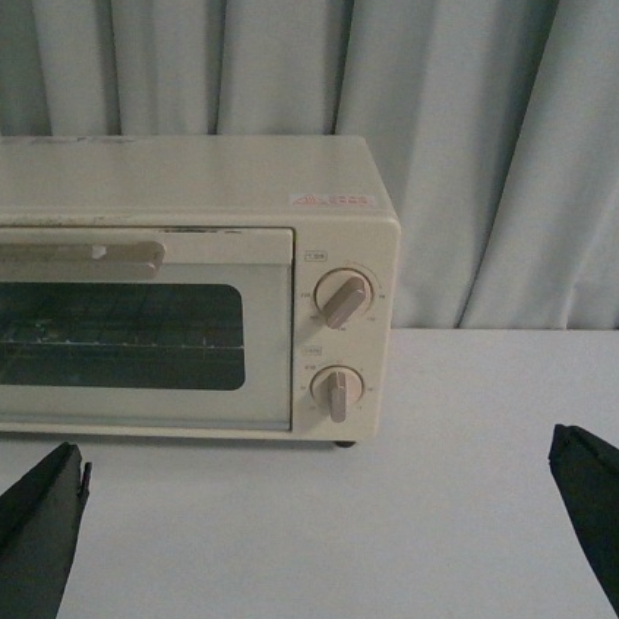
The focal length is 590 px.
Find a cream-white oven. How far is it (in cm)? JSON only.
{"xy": [267, 318], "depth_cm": 38.4}
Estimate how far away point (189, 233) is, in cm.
35.1
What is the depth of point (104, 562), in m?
0.38
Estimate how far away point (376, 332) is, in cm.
38.1
